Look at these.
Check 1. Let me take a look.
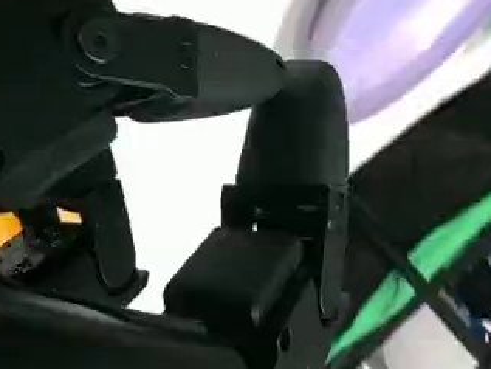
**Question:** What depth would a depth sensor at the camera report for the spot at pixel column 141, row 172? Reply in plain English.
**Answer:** Relative to the camera, the spot at pixel column 141, row 172 sits at a depth of 311 millimetres.

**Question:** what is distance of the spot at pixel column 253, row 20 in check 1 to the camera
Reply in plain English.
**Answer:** The spot at pixel column 253, row 20 in check 1 has a depth from the camera of 269 millimetres.

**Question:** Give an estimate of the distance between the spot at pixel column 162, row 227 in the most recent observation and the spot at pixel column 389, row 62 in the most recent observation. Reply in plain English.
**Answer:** The Euclidean distance from the spot at pixel column 162, row 227 in the most recent observation to the spot at pixel column 389, row 62 in the most recent observation measures 185 millimetres.

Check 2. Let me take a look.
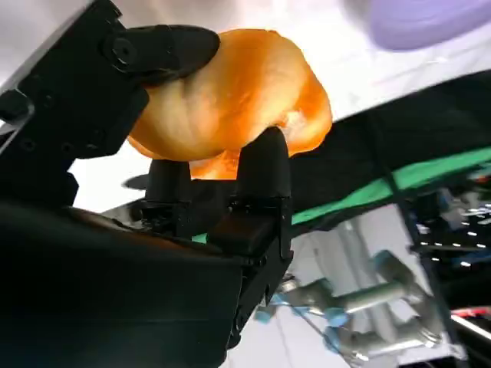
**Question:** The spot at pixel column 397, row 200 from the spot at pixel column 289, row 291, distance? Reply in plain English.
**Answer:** In the real scene, the spot at pixel column 397, row 200 and the spot at pixel column 289, row 291 are separated by 609 millimetres, point to point.

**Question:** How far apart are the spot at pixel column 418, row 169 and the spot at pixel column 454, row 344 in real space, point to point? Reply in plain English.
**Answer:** Going straight from the spot at pixel column 418, row 169 to the spot at pixel column 454, row 344 covers 412 millimetres.

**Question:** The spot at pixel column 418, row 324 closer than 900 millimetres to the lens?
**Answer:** no

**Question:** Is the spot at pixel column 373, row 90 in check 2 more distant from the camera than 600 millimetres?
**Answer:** no

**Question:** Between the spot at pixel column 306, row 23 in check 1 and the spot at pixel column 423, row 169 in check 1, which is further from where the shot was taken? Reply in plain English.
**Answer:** Of the spot at pixel column 423, row 169 in check 1 and the spot at pixel column 306, row 23 in check 1, the camera is farther from the spot at pixel column 423, row 169 in check 1.

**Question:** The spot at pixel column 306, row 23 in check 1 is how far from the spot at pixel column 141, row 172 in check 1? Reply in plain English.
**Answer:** Going straight from the spot at pixel column 141, row 172 in check 1 to the spot at pixel column 306, row 23 in check 1 covers 111 millimetres.

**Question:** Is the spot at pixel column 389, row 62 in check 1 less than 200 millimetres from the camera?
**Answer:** no

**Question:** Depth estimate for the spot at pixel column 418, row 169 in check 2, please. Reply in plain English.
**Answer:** The spot at pixel column 418, row 169 in check 2 has a depth from the camera of 772 millimetres.

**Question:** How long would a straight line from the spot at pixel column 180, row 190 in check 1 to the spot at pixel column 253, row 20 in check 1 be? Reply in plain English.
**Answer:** A string stretched from the spot at pixel column 180, row 190 in check 1 to the spot at pixel column 253, row 20 in check 1 would measure 126 millimetres.

